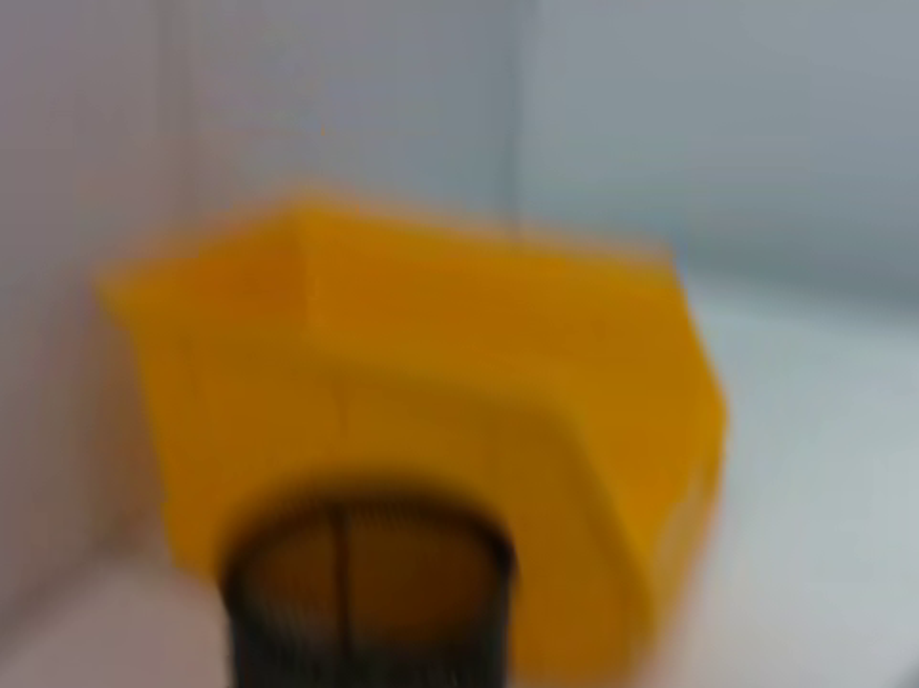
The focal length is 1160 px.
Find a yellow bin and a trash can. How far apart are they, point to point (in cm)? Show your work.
Yellow bin: pixel (593, 402), depth: about 52.4 cm
Trash can: pixel (367, 597), depth: about 37.0 cm
Difference in the image plane: about 9.5 cm
Depth difference = 52.4 - 37.0 = 15.4 cm
Distance = sqrt(difference in the image plane^2 + depth difference^2) = sqrt(9.5^2 + 15.4^2) = 18.1 cm
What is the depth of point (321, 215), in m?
0.539
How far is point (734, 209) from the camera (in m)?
0.883
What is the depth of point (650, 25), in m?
0.836
